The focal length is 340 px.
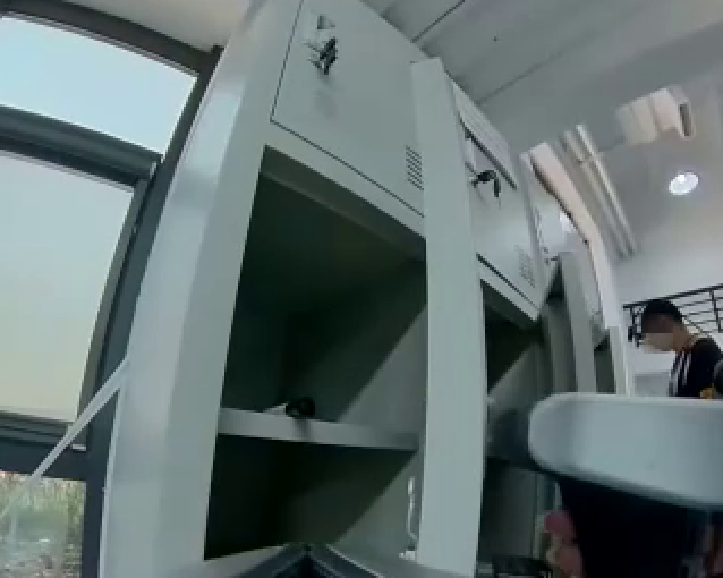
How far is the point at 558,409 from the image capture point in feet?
0.344

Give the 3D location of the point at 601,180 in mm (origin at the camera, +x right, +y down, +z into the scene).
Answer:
(3685, -1823, 5005)

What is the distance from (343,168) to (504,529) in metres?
0.623

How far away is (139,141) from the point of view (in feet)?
3.411

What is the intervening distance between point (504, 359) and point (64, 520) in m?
1.139

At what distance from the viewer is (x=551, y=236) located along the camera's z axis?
0.856 meters

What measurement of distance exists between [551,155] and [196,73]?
463.4 centimetres

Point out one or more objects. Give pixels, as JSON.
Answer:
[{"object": "person", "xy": [683, 341]}]

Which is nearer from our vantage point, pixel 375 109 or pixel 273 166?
pixel 273 166

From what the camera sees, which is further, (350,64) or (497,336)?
(497,336)

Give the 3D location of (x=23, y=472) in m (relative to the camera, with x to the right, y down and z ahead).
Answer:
(-0.774, 0.375, 0.479)

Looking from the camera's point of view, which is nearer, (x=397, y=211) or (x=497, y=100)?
(x=397, y=211)

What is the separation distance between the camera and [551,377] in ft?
1.529

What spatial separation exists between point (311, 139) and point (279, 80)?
0.257ft

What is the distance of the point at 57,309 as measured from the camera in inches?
28.97

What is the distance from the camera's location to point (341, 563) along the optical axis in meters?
0.077

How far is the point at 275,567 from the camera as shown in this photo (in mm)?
71

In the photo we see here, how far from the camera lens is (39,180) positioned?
79.7 cm
